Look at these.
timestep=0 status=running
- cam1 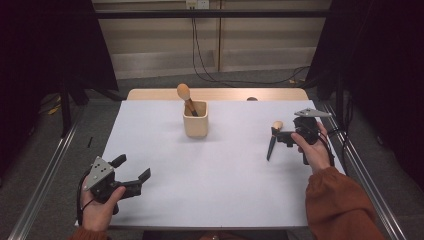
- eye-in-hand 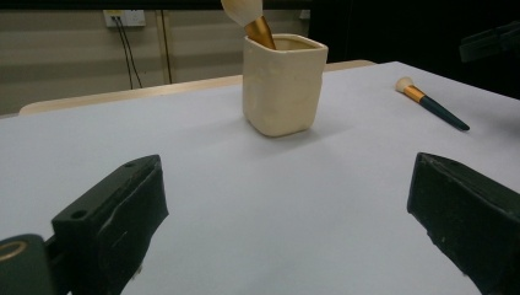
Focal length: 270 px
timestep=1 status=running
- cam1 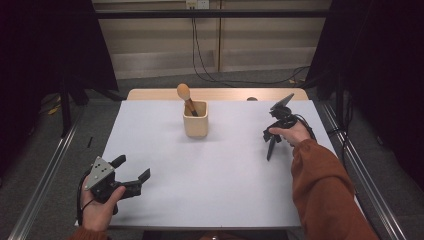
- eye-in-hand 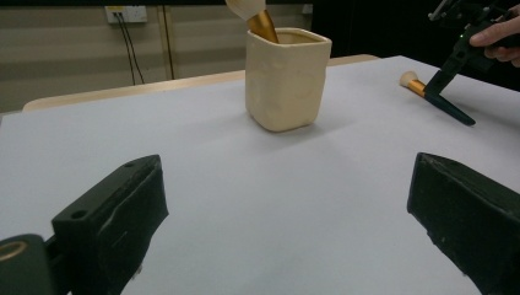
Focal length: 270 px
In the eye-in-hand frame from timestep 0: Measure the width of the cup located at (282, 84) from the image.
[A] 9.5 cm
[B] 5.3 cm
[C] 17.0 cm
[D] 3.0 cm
A
